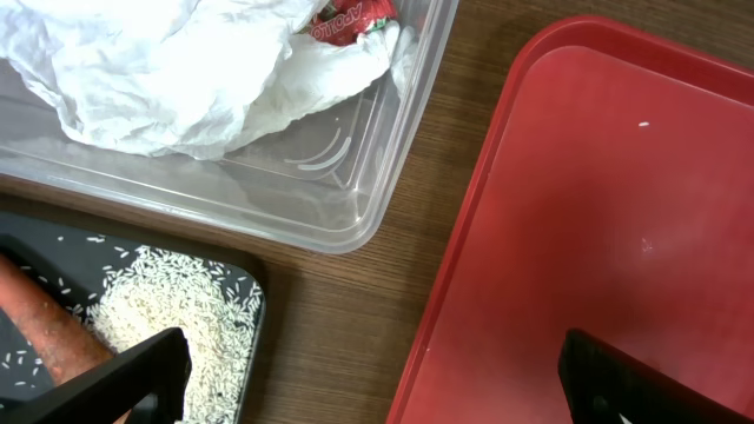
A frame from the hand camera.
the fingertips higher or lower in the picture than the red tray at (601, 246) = lower
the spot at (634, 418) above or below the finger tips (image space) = below
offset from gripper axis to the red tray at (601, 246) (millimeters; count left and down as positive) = -160, 69
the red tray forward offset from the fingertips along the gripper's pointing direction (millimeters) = 163
